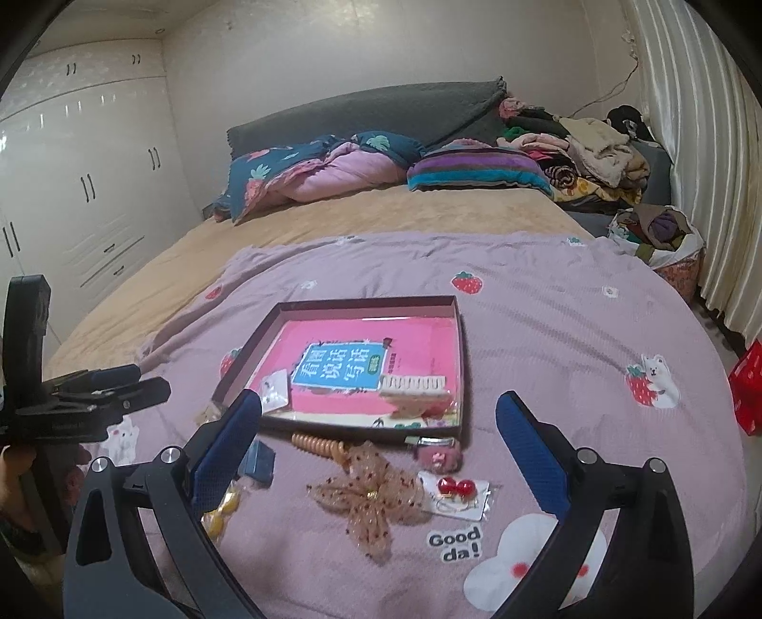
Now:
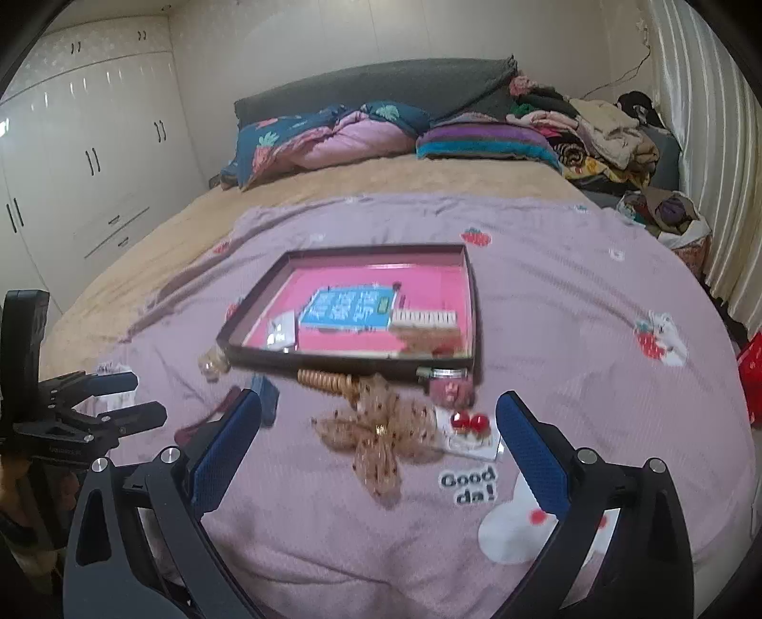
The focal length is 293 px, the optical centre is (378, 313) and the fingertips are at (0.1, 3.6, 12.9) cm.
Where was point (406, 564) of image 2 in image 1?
[398, 612]
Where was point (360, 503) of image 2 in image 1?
[354, 560]
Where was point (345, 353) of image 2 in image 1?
[337, 418]
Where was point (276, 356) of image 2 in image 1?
[270, 419]
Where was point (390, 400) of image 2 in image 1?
[380, 468]
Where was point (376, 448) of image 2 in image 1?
[367, 513]
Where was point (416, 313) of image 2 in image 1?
[405, 379]
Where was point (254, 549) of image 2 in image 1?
[257, 597]
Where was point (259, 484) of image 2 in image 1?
[260, 540]
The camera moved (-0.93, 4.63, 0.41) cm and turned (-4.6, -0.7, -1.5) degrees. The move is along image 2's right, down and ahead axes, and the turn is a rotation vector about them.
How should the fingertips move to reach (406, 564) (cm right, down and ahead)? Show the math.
Same point in image 1: (398, 612)
Lens distortion: too large to triangulate
Estimated depth ~ 15.8 cm
Right of the camera ~ 2.1 cm
Down from the camera ~ 18.8 cm
Offset = (right, down, depth) - fingertips = (2.1, 18.8, 15.8) - (0.1, 3.6, 12.9) = (2.0, 15.2, 2.9) cm
Would closing now pinch that exact spot? no
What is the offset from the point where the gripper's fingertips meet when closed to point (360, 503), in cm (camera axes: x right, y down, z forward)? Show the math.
Same point in image 1: (354, 560)
Lens distortion: too large to triangulate
Estimated depth ~ 19.8 cm
Right of the camera ~ -1.4 cm
Down from the camera ~ 15.2 cm
Offset = (right, down, depth) - fingertips = (-1.4, 15.2, 19.8) - (0.1, 3.6, 12.9) = (-1.5, 11.6, 6.9) cm
Would closing now pinch that exact spot? no
